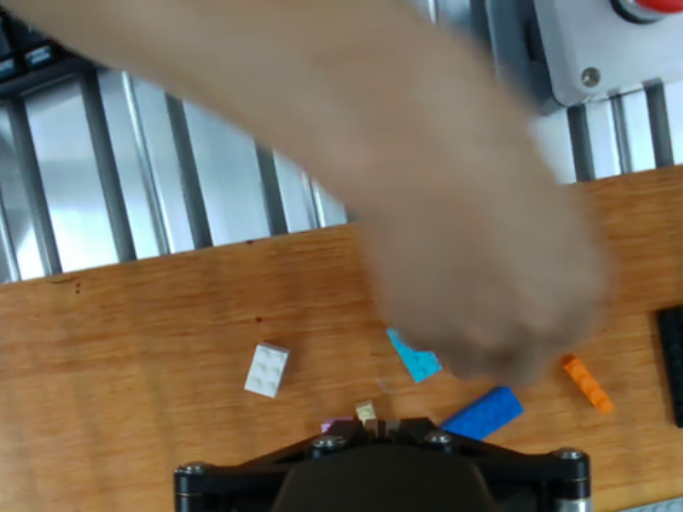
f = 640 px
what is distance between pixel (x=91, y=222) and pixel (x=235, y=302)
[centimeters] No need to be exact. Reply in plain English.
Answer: From pixel (x=91, y=222) to pixel (x=235, y=302) it is 8 centimeters.
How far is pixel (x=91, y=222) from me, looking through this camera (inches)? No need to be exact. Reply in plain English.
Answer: From where the picture was taken, pixel (x=91, y=222) is about 14 inches away.
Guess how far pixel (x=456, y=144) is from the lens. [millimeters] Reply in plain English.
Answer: Pixel (x=456, y=144) appears at a camera distance of 191 millimeters.
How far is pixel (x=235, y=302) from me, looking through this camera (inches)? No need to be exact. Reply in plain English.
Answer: Pixel (x=235, y=302) is at a depth of 13 inches.
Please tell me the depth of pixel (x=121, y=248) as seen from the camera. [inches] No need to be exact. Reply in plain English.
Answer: In camera coordinates, pixel (x=121, y=248) has a depth of 14 inches.
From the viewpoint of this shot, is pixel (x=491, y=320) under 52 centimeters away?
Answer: Yes.
